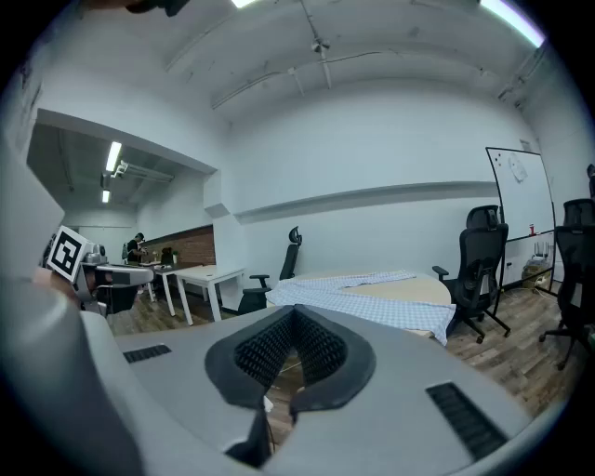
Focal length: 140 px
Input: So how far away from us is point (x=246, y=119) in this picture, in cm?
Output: 183.8 cm
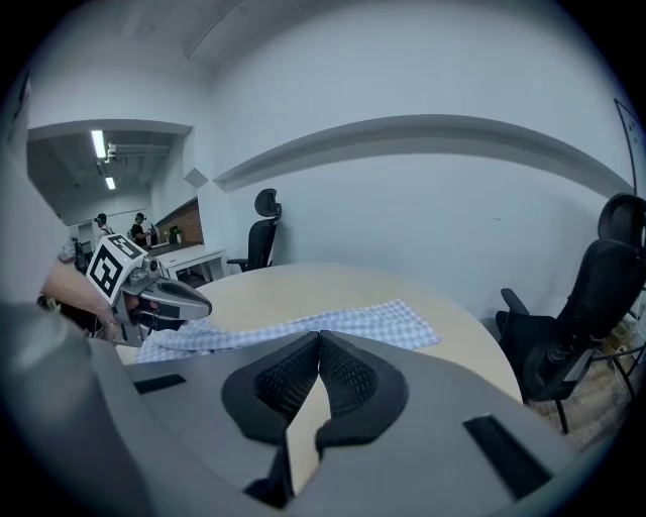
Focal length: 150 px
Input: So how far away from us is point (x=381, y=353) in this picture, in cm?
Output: 7.1 cm
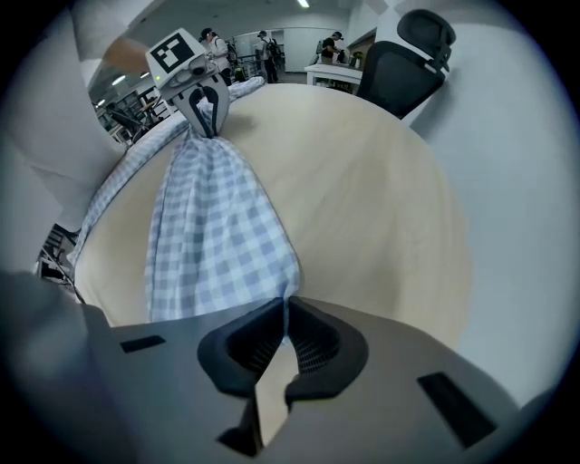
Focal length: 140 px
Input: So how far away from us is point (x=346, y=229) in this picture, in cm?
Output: 13.2 cm
